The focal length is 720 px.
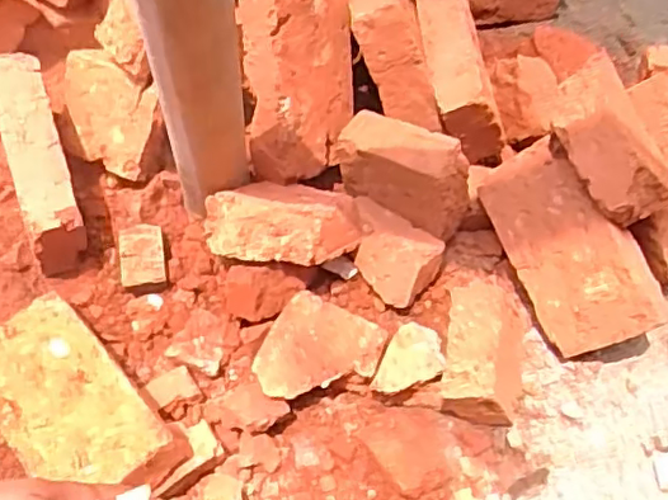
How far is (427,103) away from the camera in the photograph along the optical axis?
27.07 inches

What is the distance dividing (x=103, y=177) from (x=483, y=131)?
391 millimetres

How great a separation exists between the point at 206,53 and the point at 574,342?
1.374 ft

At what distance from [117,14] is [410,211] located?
1.086 feet

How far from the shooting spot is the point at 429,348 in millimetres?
647

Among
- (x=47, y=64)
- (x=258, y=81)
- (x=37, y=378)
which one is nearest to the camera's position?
(x=37, y=378)

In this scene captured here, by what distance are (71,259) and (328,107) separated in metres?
0.29

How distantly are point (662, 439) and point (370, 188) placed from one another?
0.36m

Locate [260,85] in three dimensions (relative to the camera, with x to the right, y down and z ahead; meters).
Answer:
(-0.068, -0.152, 0.659)

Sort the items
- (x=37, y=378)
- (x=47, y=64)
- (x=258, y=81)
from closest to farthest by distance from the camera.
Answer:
(x=37, y=378) → (x=258, y=81) → (x=47, y=64)

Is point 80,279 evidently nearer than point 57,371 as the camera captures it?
No

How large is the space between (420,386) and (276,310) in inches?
5.88

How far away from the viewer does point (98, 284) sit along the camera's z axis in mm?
681

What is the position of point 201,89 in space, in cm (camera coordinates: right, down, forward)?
(-9.7, -11.8, 52.1)

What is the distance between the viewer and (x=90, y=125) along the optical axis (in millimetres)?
717

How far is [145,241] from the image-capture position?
687 millimetres

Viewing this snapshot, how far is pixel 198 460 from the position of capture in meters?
0.59

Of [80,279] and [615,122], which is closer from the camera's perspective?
[615,122]

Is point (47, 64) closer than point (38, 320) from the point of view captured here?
No

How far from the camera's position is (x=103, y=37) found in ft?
2.23

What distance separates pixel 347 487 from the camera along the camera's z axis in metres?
0.63

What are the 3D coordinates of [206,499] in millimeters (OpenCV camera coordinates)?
(-107, 208, 597)

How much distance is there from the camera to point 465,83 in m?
0.68
